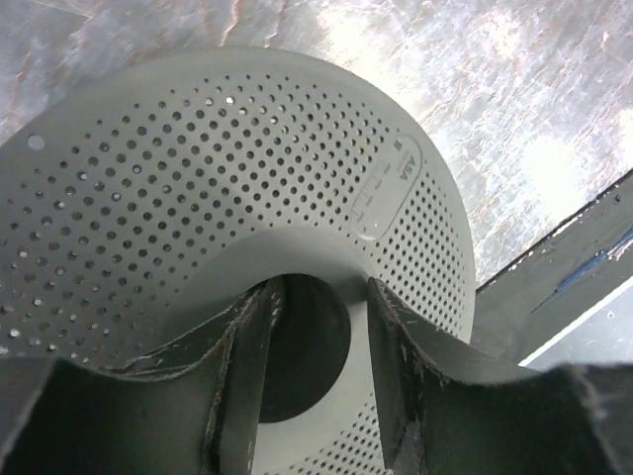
**From the camera's point of view, is the grey perforated spool seen at 199,168 more than 7.1 cm away?
(1) Yes
(2) No**
(1)

**From the camera's point of view, is the spot at 95,149 more than 4 cm away?
(1) Yes
(2) No**
(1)

**From the camera's point of view, is the spot at 75,343 more than 30 cm away?
(1) Yes
(2) No**
(2)

**From the camera's point of view, is the spot at 247,44 more than 30 cm away?
(1) Yes
(2) No**
(2)

**From the camera's point of view, is the spot at 137,56 more than 10 cm away?
(1) Yes
(2) No**
(1)

**From the camera's point of view, is the spot at 199,148 more than 20 cm away?
(1) No
(2) Yes**
(1)

